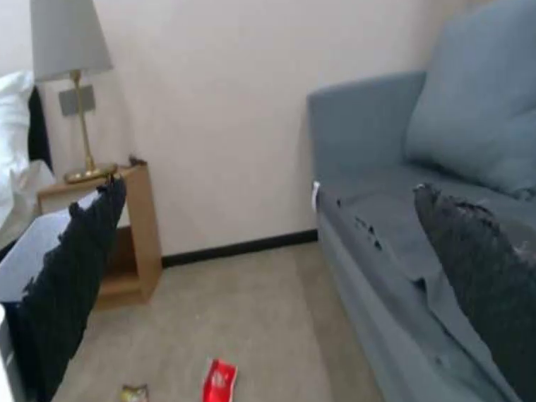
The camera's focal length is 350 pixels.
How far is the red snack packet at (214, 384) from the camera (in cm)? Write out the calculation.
True span ≈ 8.4 cm
Endpoints: (203, 383), (233, 388)
Span in the image = sqrt((233 - 203)^2 + (388 - 383)^2) = 30 px
Distance = focal length * true span / span in the image = 350 * 8.4 / 30 = 98.0 cm
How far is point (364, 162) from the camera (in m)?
1.519
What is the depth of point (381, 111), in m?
1.499
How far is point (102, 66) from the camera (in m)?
1.480
